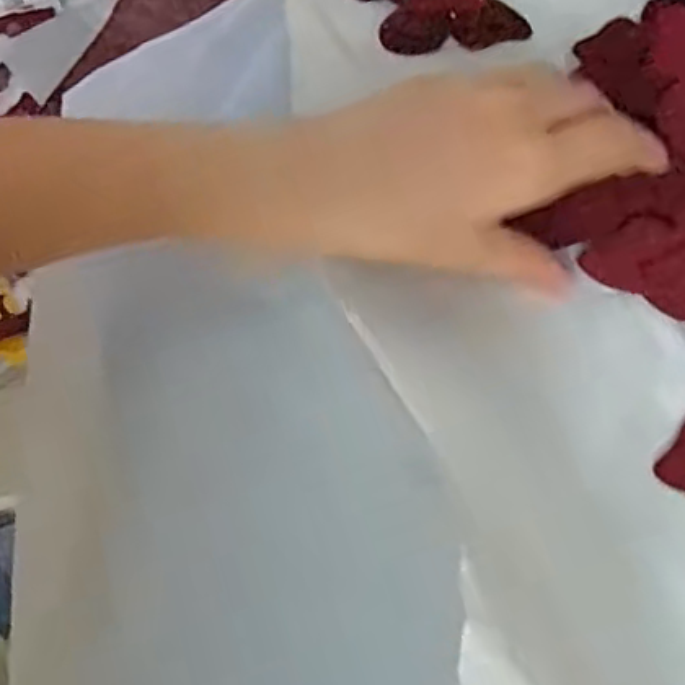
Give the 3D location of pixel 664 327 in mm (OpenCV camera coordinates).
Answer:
(129, -11, 409)

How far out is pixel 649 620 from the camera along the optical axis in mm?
359

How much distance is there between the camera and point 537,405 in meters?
0.395

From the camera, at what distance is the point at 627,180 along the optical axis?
1.344 feet

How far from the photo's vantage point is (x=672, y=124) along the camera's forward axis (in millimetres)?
409

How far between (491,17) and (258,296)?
193 mm

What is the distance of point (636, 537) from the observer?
0.383m

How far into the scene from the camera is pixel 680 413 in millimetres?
402

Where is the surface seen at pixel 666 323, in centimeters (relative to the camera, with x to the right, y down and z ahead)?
(13.0, -1.3, 41.0)

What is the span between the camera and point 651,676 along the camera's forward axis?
1.116ft

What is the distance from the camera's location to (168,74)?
53.8 cm

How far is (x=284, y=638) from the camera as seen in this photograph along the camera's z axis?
1.258 ft

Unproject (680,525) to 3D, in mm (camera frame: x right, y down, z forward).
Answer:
(122, 63, 386)
